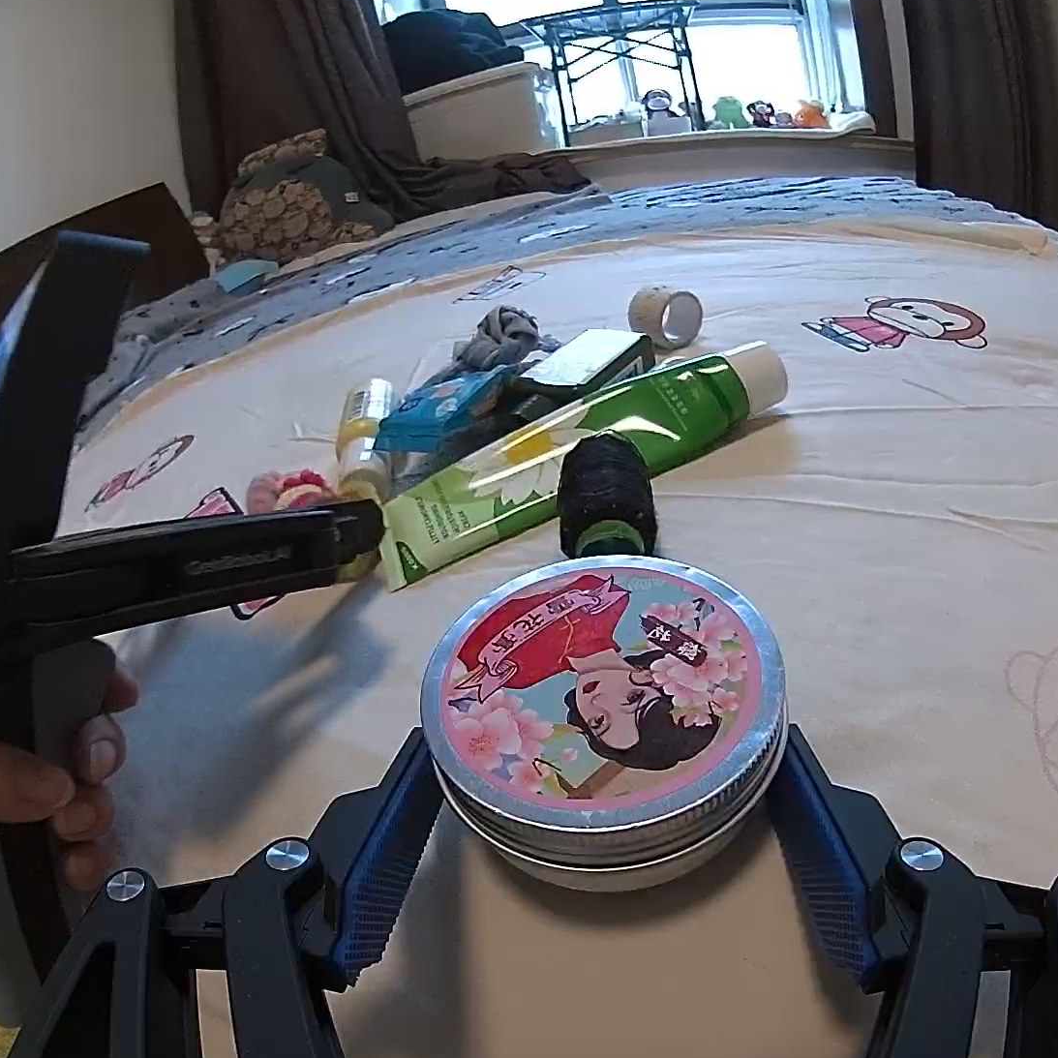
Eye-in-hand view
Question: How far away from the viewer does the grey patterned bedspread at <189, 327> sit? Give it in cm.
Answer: 92.3 centimetres

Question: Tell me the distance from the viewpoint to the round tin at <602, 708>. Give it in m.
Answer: 0.099 metres

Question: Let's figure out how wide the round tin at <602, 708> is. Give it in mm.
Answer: 61 millimetres

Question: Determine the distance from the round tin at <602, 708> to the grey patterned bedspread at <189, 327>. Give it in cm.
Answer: 130.3 centimetres

